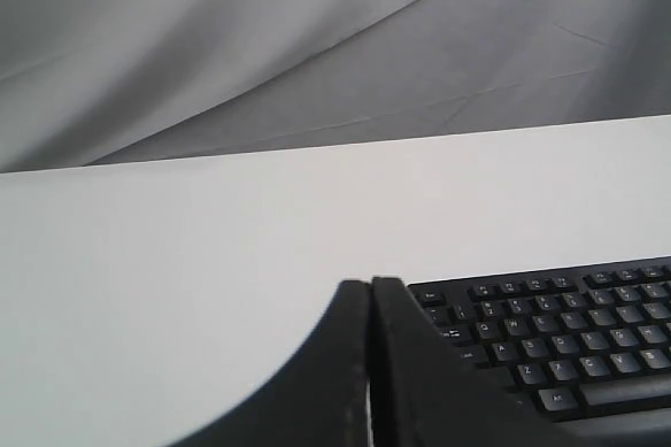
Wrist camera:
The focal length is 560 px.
Right or left: which way to slide the gripper toward the keyboard at (x=598, y=339)?
right
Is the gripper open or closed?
The gripper looks closed, with its dark fingers together.
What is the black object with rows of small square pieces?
A computer keyboard
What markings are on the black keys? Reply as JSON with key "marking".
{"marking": "white letters and symbols"}
